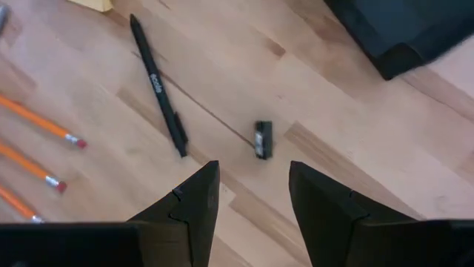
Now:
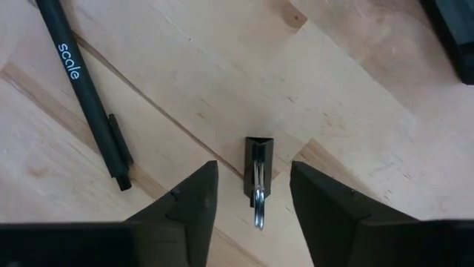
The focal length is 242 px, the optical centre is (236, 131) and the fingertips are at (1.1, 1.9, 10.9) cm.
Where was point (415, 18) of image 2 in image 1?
[349, 45]
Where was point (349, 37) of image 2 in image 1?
[312, 59]
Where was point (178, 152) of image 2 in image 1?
[214, 133]
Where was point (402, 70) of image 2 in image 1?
[346, 75]
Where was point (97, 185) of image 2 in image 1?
[166, 157]
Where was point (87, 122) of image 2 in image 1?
[164, 119]
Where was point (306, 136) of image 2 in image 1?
[292, 119]
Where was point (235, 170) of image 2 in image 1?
[249, 142]
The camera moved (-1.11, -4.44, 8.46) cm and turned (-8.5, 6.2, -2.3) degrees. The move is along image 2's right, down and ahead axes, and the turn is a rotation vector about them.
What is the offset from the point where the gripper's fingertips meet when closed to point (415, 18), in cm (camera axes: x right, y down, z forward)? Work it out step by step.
Same point in image 1: (349, 45)
Lens distortion: small
Corrected for the turn = (349, 45) rotated by (8.5, -6.2, 2.3) degrees = (329, 11)
Disparity in x = 329 - 415 = -86 px
Pixels from centre = 329 - 236 = 93 px
Depth = (focal length * move right - pixels from centre * move ahead) / disparity = (242 * (-1.11) - 93 * 8.46) / (-86) = (-268.62 - 786.78) / (-86) = -1055.4 / (-86) = 12.3 cm
Right of the camera = (x - centre x) * depth / focal length = (415 - 236) * 12.3 / 242 = 9.1 cm
Down from the camera = (y - centre y) * depth / focal length = (18 - 131) * 12.3 / 242 = -5.7 cm
Offset = (right, down, depth) - fingertips = (9.1, -5.7, 12.3) - (1.1, 1.9, 10.9) = (8.0, -7.6, 1.4) cm
Would closing now pinch that exact spot? no
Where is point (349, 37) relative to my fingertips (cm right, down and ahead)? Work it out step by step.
Same point in image 1: (312, 59)
Lens distortion: small
Corrected for the turn = (312, 59) rotated by (8.5, -6.2, 2.3) degrees = (291, 23)
Disparity in x = 291 - 349 = -58 px
Pixels from centre = 291 - 236 = 55 px
Depth = (focal length * move right - pixels from centre * move ahead) / disparity = (242 * (-1.11) - 55 * 8.46) / (-58) = (-268.62 - 465.3) / (-58) = -733.92 / (-58) = 12.7 cm
Right of the camera = (x - centre x) * depth / focal length = (349 - 236) * 12.7 / 242 = 5.9 cm
Down from the camera = (y - centre y) * depth / focal length = (37 - 131) * 12.7 / 242 = -4.9 cm
Offset = (right, down, depth) - fingertips = (5.9, -4.9, 12.7) - (1.1, 1.9, 10.9) = (4.8, -6.8, 1.8) cm
Would closing now pinch that exact spot? no
